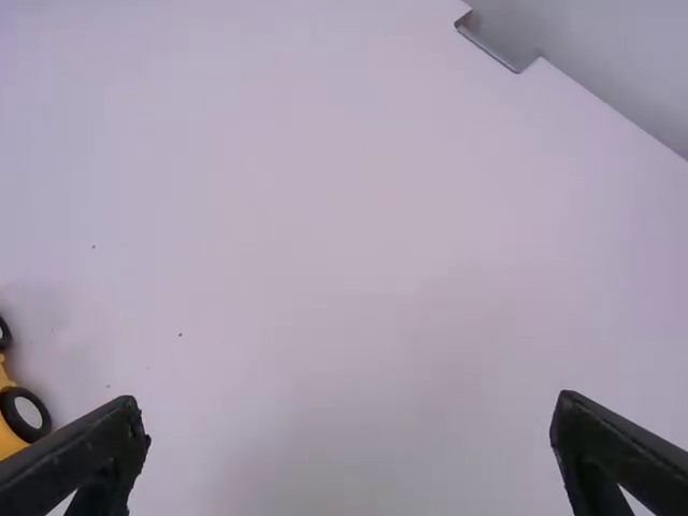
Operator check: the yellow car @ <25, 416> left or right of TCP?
From what I can see, left.
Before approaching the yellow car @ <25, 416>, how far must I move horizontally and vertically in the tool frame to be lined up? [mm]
Shift 138 millimetres left and 65 millimetres down.
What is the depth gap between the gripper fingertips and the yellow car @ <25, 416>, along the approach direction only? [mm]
Roughly 61 millimetres ahead of the tips.
